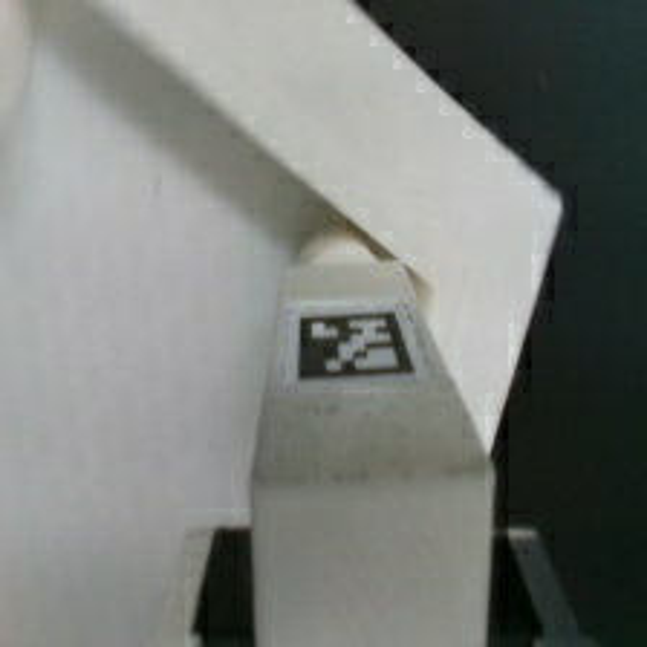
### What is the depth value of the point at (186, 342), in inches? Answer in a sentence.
The point at (186, 342) is at a depth of 5.6 in.

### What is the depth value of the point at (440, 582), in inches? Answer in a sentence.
The point at (440, 582) is at a depth of 2.6 in.

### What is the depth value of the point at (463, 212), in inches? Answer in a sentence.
The point at (463, 212) is at a depth of 4.7 in.

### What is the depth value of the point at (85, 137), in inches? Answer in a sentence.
The point at (85, 137) is at a depth of 5.2 in.

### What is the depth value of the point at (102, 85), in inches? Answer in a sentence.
The point at (102, 85) is at a depth of 5.2 in.

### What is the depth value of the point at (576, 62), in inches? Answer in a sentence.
The point at (576, 62) is at a depth of 5.8 in.

